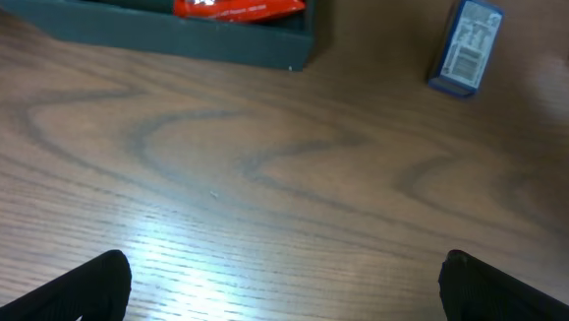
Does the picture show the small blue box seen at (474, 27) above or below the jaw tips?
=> above
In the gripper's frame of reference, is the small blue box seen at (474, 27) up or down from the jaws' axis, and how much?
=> 0.062 m up
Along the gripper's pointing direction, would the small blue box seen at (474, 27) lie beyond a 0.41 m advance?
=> no
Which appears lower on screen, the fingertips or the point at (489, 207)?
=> the fingertips
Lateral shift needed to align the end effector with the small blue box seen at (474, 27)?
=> 0.159 m right
